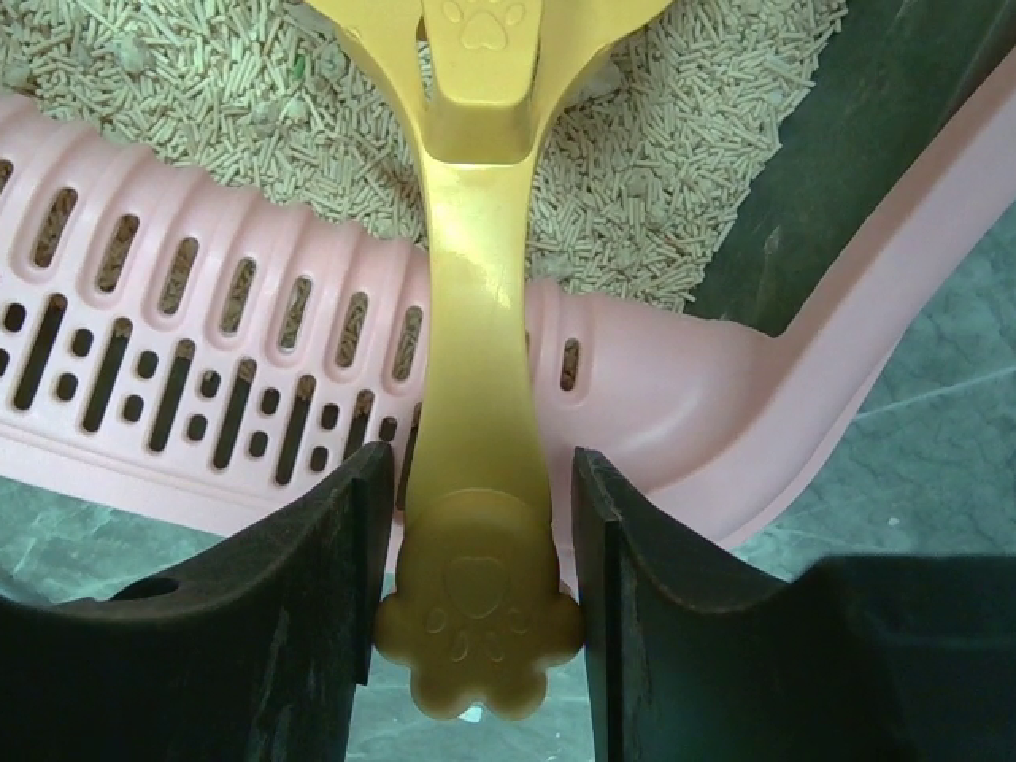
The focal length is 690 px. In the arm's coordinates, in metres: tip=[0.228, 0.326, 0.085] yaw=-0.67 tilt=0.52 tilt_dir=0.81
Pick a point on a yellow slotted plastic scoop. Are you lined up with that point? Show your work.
Yellow slotted plastic scoop: at (478, 318)
Spot straight below the gripper: (486, 464)
Offset right in the picture ≈ -0.001 m
Offset up in the picture ≈ 0.035 m
Picture right, in the arm's axes = (cos(yaw), sin(yaw)) = (cos(-0.67), sin(-0.67)) = (0.784, -0.621)
Picture up, in the arm's axes = (-sin(yaw), cos(yaw)) = (0.621, 0.784)
Move = offset right × picture right + offset up × picture up = -0.001 × (0.784, -0.621) + 0.035 × (0.621, 0.784) = (0.021, 0.028) m
New position = tip + move = (0.228, 0.326) + (0.021, 0.028) = (0.249, 0.354) m
Distance to move = √(0.021² + 0.028²) = 0.035 m
Lined up (within 0.02 m)? 0.035 ≥ 0.02, so no
